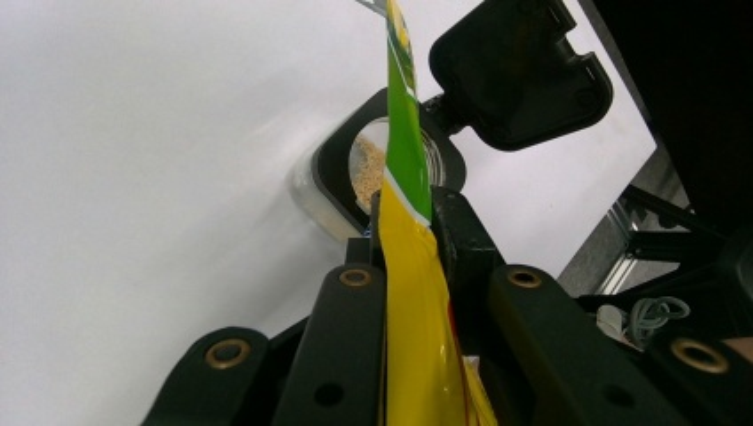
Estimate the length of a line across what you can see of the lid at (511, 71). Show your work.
Physical size ~ 6.7 cm
Opposite edges: (445, 94), (573, 51)
Size in the image = sqrt((573 - 445)**2 + (94 - 51)**2) = 135 px
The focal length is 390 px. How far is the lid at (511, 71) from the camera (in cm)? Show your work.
Depth = focal length * physical size / size in the image = 390 * 6.7 / 135 = 19.4 cm
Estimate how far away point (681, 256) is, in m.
1.283
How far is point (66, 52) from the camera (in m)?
0.216
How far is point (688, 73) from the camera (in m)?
1.071
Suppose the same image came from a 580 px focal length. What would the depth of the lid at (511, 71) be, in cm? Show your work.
Depth = focal length * physical size / size in the image = 580 * 6.7 / 135 = 28.8 cm
